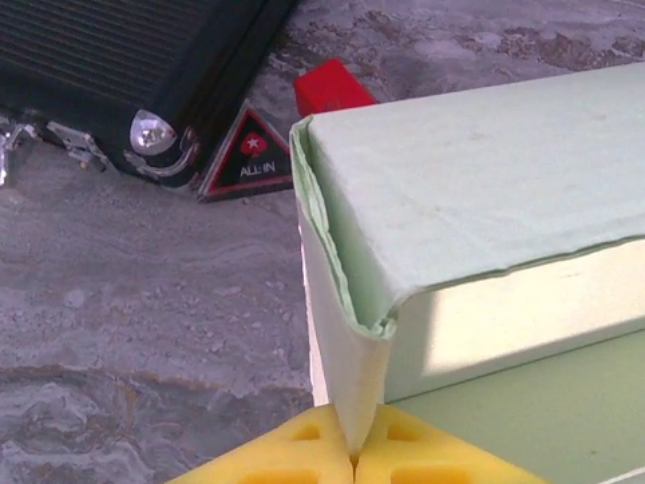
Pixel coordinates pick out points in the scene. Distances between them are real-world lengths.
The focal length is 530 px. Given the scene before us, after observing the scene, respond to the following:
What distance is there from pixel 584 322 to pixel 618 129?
0.090m

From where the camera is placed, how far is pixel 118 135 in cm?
25.1

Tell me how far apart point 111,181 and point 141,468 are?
16.0cm

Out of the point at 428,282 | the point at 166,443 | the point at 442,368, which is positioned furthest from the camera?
the point at 166,443

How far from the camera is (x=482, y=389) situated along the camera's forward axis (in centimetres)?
15.4

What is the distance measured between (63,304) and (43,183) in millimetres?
77

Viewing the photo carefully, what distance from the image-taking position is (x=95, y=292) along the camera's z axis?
0.286 m

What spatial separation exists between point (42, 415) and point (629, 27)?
0.415 meters

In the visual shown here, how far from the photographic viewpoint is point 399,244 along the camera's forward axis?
0.064m

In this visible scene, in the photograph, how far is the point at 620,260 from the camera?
14.0 cm

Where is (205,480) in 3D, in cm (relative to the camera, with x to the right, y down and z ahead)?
(-1.5, 3.0, 6.7)

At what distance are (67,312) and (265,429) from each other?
0.124m

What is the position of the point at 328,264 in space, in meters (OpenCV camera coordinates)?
(0.001, 0.003, 0.070)

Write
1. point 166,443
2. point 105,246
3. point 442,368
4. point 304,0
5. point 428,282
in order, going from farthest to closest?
point 304,0, point 105,246, point 166,443, point 442,368, point 428,282

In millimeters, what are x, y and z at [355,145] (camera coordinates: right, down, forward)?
(5, -14, 76)

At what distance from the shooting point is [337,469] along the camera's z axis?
69 mm

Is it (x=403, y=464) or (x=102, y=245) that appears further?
(x=102, y=245)

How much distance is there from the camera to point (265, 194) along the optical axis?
0.992 feet

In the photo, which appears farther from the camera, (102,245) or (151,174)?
(102,245)

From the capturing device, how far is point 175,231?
297 mm

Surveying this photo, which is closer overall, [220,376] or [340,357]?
[340,357]

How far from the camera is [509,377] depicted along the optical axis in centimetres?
15.6

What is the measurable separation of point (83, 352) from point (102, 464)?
5.7 cm
